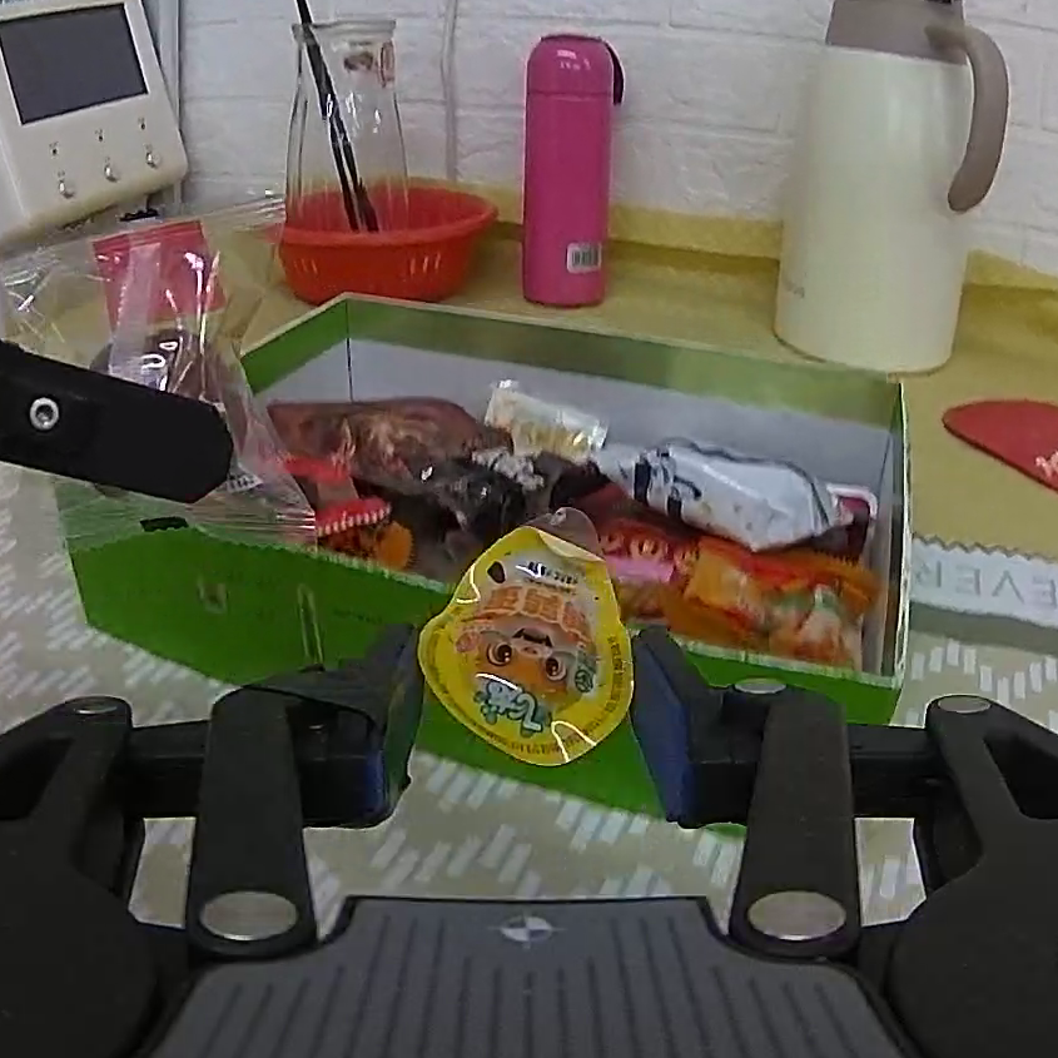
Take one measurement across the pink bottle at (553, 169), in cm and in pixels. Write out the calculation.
True size ~ 6.2 cm
Edges: (523, 168), (609, 171)
Apparent size = sqrt((609 - 523)**2 + (171 - 168)**2) = 86 px
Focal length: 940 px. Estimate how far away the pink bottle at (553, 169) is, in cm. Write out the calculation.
Distance from the camera = focal length * true size / apparent size = 940 * 6.2 / 86 = 67.8 cm
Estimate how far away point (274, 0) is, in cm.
76.3
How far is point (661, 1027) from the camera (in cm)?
4.4
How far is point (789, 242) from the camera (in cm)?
61.7
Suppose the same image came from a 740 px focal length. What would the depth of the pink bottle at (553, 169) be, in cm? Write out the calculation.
Distance from the camera = focal length * true size / apparent size = 740 * 6.2 / 86 = 53.3 cm
